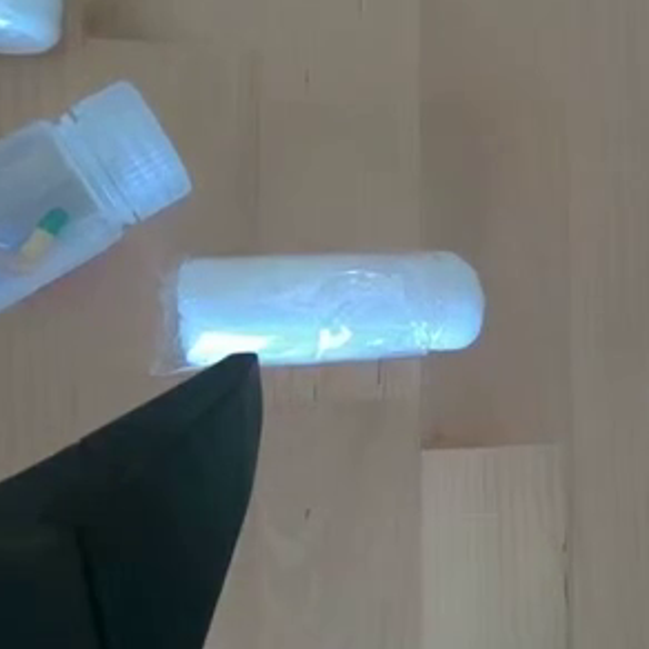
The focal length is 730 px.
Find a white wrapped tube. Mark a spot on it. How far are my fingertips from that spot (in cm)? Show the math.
Where the fingertips would meet: at (460, 412), depth: about 10.9 cm
White wrapped tube: at (327, 310), depth: about 18.3 cm
Ahead = object depth - fingertip depth = 18.3 - 10.9 = 7.4 cm
Right of the fingertips: about -2.6 cm
Down from the fingertips: about -1.3 cm
Total distance = sqrt(ahead^2 + right^2 + down^2) = sqrt(7.4^2 + (-2.6)^2 + (-1.3)^2) = 8.0 cm
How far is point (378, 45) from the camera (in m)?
0.211
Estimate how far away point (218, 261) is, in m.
0.186
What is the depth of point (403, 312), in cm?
18.7
